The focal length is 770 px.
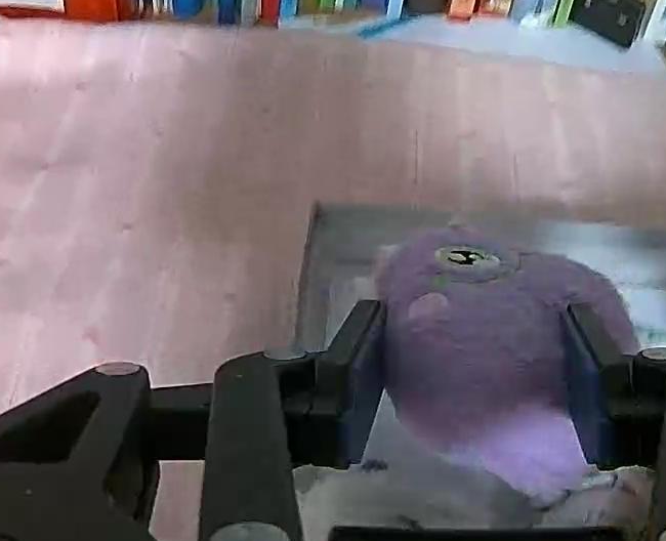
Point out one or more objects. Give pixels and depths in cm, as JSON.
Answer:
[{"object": "purple plush toy", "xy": [485, 341], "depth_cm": 13.2}]

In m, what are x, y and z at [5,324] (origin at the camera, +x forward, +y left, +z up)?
(0.252, 0.115, -0.022)

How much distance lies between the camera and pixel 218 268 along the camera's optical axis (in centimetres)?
27.4

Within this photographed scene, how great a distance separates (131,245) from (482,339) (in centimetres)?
17.6

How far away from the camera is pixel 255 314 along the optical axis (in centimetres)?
26.4

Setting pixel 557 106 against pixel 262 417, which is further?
pixel 557 106

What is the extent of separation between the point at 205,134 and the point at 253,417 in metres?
0.236

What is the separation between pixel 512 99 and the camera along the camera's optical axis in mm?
343

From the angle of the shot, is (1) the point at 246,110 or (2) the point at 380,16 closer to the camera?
(1) the point at 246,110

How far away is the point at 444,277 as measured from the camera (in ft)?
0.478

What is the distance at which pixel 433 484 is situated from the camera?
0.228 metres

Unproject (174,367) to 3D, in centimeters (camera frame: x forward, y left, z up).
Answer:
(25.0, 5.3, -3.3)

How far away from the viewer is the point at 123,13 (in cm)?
34.2

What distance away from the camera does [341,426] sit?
0.104 meters

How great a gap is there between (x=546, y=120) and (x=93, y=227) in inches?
8.03

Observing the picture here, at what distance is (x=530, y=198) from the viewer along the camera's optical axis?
0.308 metres

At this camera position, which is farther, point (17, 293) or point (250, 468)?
point (17, 293)

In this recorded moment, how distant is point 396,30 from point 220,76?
0.101 meters
